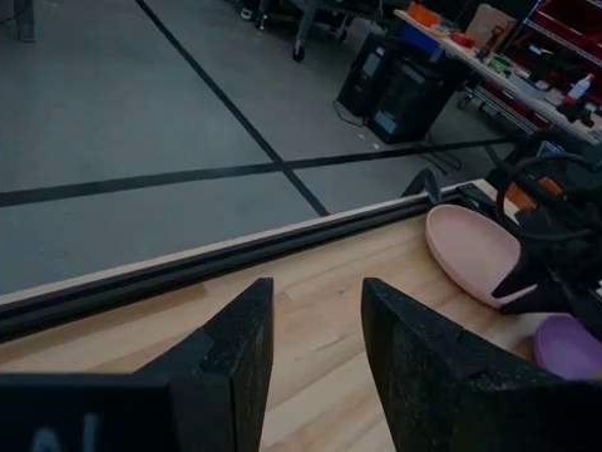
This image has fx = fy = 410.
> Is the pink plate located at (470,249) in excess of 1 m from the lens? Write 1 for yes and 0 for no.
0
> Is the point at (53,185) in excess of 0.9 m from the lens? Write 1 for yes and 0 for no.
1
> Is the point at (241,121) in excess of 1 m from the lens? Write 1 for yes and 0 for no.
1
